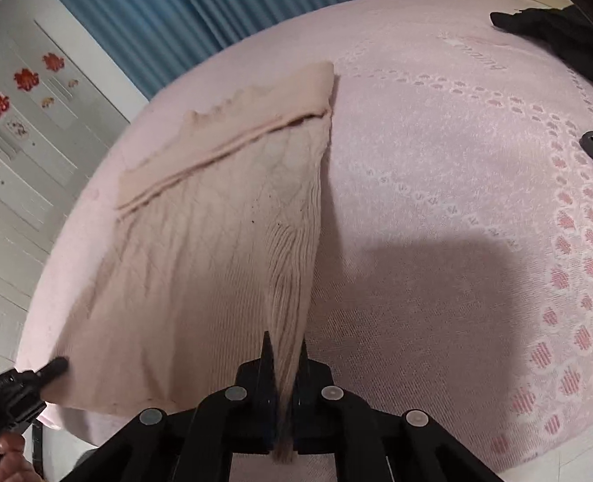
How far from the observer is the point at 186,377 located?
16.0cm

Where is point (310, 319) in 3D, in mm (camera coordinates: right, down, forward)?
(8, 47, 159)

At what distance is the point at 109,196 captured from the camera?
535 millimetres

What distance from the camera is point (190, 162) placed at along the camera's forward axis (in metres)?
0.340

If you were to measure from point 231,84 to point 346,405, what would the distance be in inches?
27.31

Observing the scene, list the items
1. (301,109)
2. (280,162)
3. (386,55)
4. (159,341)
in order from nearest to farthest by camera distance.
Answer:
(159,341) → (280,162) → (301,109) → (386,55)

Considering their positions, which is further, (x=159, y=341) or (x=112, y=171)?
(x=112, y=171)

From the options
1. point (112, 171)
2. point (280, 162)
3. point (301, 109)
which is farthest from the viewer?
point (112, 171)

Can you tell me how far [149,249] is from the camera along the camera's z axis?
0.279 m

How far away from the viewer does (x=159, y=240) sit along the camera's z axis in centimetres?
27.7

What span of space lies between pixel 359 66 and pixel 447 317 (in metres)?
0.400

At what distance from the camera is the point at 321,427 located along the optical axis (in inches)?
2.47

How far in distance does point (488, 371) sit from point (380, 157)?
18.2cm

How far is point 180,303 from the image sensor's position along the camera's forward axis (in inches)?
8.02

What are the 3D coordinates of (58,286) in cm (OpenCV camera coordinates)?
(-52.4, 8.4, 42.7)

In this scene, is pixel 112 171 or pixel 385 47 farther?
pixel 112 171

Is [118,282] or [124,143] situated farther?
[124,143]

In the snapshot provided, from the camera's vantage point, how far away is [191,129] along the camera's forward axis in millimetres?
426

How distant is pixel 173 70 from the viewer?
1.744 m

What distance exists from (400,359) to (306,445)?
0.274 ft

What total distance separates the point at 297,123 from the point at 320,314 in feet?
0.741

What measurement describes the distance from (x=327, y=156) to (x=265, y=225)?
95 millimetres

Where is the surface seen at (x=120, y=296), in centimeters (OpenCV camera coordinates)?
(-19.3, 5.7, 25.2)
